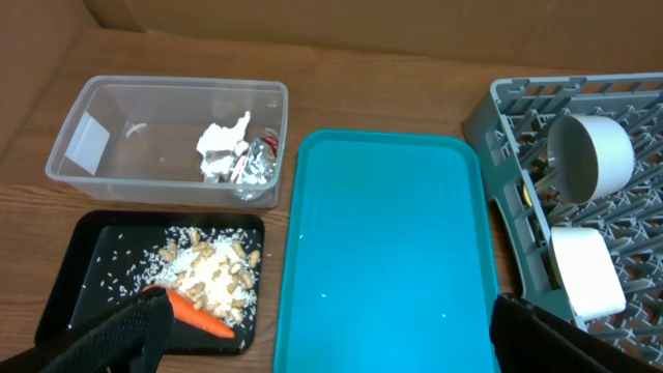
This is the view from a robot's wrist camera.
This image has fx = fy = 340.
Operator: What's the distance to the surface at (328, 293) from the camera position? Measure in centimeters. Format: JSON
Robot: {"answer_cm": 47.5}
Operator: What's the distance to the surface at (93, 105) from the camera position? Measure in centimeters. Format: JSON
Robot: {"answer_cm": 52.2}
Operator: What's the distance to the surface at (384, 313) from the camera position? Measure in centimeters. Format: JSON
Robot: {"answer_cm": 46.5}
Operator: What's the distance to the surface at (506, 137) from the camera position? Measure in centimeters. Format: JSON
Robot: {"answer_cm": 49.4}
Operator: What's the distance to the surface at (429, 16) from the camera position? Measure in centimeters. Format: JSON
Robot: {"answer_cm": 62.5}
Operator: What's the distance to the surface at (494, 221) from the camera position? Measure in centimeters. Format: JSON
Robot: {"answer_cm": 53.2}
